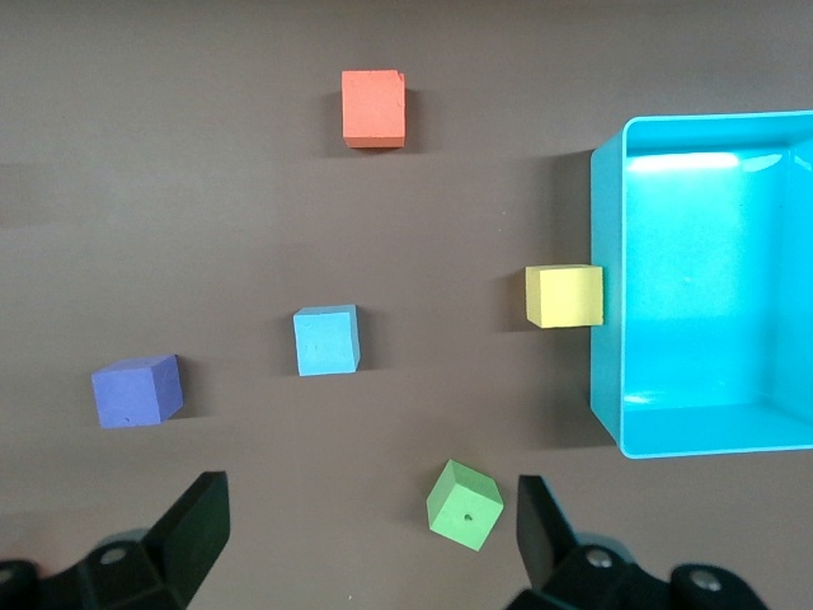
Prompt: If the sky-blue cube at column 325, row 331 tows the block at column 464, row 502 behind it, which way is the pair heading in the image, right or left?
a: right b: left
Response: b

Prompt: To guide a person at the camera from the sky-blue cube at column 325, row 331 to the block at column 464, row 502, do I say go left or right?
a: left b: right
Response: b

